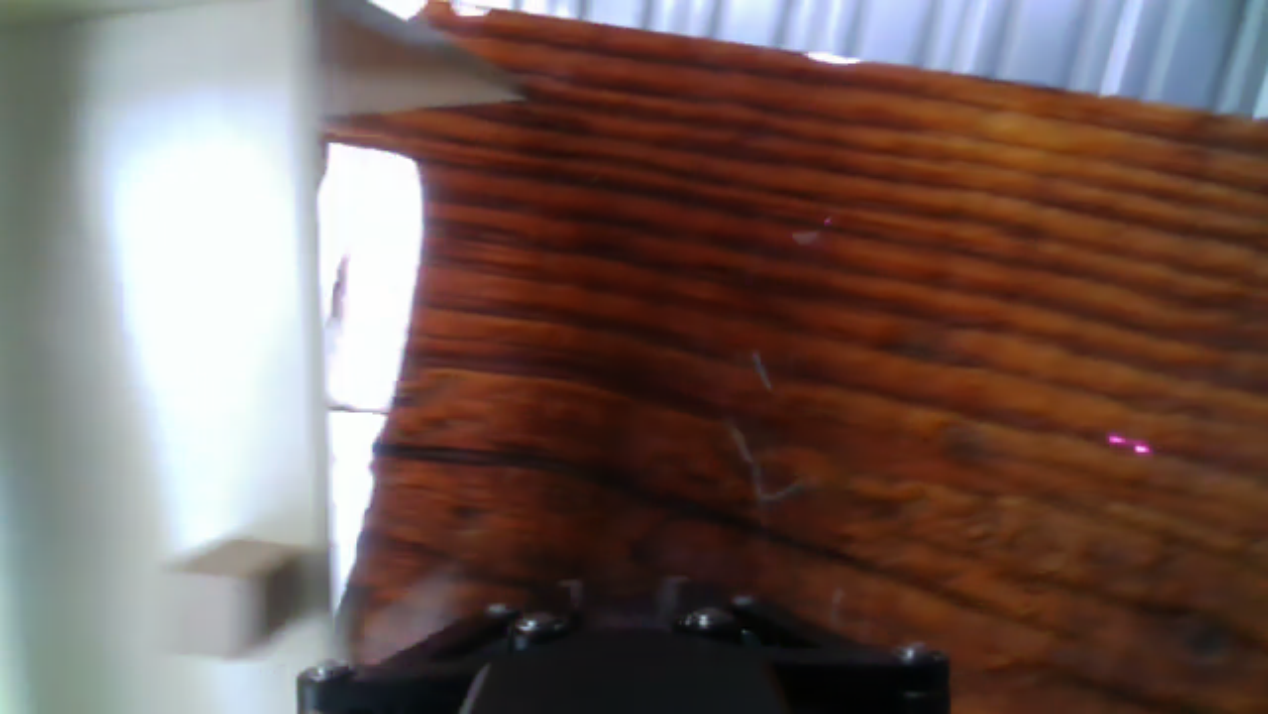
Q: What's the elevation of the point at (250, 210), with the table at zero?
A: Measured up from the table, the point at (250, 210) is at 263 mm.
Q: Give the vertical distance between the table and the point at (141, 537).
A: Measured up from the table, the point at (141, 537) is at 259 mm.
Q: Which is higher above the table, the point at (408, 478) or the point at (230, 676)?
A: The one that's higher is the point at (230, 676).
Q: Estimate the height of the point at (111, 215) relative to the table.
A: Relative to the table, the height of the point at (111, 215) is 261 mm.
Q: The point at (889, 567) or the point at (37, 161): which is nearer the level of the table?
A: The one that's lower is the point at (889, 567).
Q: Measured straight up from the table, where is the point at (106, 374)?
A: Measured up from the table, the point at (106, 374) is at 260 mm.
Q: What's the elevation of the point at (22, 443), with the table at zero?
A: The point at (22, 443) is 260 mm above the table.
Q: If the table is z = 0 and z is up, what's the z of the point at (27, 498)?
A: The point at (27, 498) is 259 mm above the table.
